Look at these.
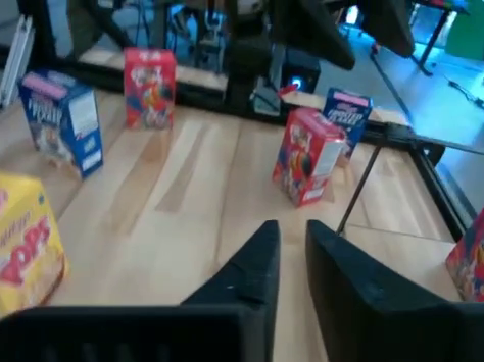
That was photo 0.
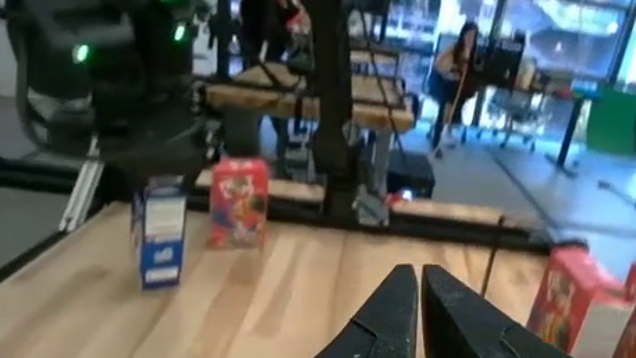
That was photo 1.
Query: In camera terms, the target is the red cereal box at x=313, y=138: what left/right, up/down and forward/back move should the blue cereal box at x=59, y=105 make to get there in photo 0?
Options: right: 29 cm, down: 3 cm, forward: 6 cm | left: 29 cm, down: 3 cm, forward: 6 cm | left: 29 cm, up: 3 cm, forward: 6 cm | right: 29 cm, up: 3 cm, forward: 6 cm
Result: right: 29 cm, down: 3 cm, forward: 6 cm
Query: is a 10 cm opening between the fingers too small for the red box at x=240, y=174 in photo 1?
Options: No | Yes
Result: No
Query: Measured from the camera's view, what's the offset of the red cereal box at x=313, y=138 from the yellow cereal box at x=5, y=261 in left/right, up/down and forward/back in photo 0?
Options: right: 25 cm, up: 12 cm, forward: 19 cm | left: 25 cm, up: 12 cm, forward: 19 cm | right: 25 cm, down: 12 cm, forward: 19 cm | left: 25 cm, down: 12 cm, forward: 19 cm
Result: right: 25 cm, up: 12 cm, forward: 19 cm
